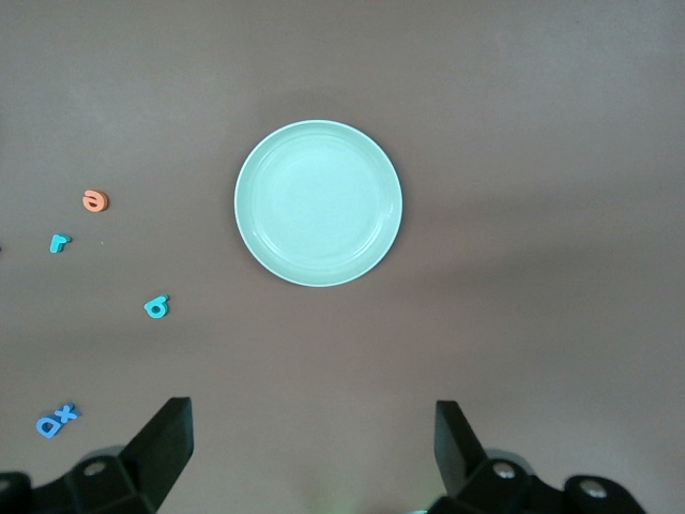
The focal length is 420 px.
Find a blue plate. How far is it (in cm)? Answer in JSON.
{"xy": [319, 193], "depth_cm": 50.7}
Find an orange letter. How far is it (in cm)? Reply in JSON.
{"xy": [96, 200], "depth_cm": 49.8}
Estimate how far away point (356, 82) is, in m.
0.479
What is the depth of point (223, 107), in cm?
48.2
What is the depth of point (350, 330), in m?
0.562
